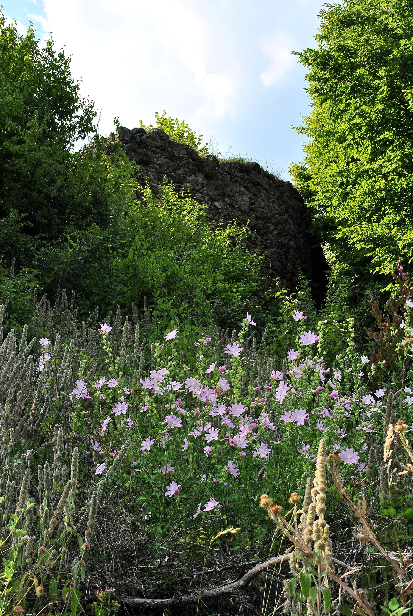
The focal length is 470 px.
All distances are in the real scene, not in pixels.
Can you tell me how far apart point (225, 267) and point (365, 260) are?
556cm

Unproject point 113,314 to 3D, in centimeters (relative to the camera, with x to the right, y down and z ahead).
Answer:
(-136, 9, 689)

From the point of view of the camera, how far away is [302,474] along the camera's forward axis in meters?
2.09

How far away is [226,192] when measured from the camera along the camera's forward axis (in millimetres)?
14081

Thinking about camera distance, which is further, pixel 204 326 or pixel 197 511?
pixel 204 326

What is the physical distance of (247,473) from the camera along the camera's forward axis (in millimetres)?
2022

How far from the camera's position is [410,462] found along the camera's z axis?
211 centimetres

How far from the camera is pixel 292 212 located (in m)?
15.3

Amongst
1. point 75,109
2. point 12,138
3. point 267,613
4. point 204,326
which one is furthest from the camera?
point 75,109

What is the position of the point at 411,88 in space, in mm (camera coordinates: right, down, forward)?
(4399, -4719, 10229)

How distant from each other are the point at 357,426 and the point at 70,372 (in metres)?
1.73

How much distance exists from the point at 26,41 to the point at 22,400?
35.6ft

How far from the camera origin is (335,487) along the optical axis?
181 cm

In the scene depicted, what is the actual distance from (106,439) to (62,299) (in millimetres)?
3569

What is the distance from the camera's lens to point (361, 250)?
42.5 ft

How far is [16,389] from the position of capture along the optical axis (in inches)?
96.6

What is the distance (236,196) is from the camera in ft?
46.5

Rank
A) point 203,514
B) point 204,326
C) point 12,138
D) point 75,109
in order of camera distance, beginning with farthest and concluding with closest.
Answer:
point 75,109 > point 12,138 > point 204,326 > point 203,514

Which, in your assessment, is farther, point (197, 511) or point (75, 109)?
point (75, 109)

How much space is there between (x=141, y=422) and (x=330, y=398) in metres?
1.02

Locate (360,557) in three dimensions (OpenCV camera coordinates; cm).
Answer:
(61, 98, 185)

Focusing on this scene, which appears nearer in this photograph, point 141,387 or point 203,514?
point 203,514

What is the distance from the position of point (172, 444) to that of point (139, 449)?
22 cm
